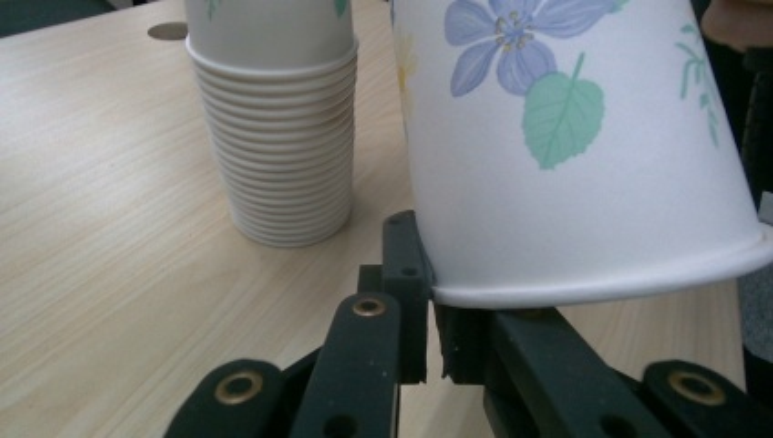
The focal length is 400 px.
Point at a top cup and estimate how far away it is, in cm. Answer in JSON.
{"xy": [250, 33], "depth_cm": 13.8}
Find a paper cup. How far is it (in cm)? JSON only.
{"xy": [584, 203], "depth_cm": 6.8}
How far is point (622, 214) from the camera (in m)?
0.066
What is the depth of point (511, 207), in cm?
7.2
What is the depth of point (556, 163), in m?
0.069
